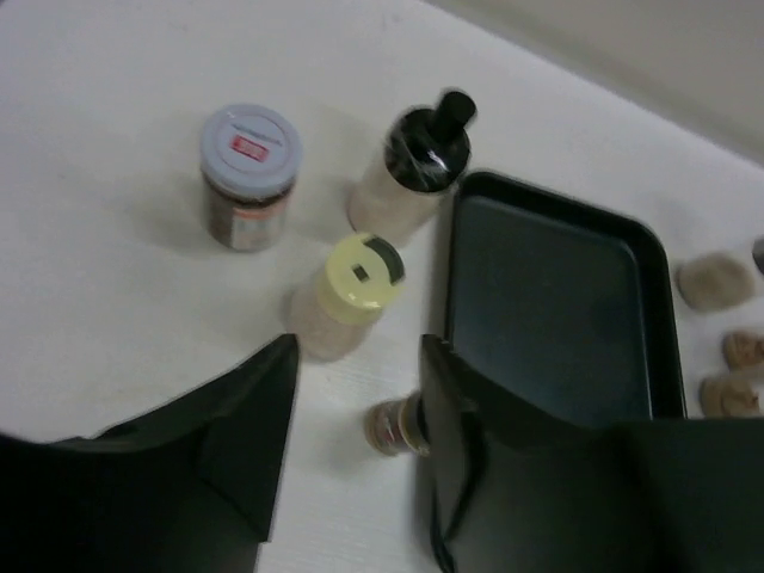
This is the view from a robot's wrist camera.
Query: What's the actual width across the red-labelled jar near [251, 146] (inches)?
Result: 2 inches
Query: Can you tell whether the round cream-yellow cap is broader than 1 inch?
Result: yes
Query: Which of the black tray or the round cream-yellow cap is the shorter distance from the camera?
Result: the round cream-yellow cap
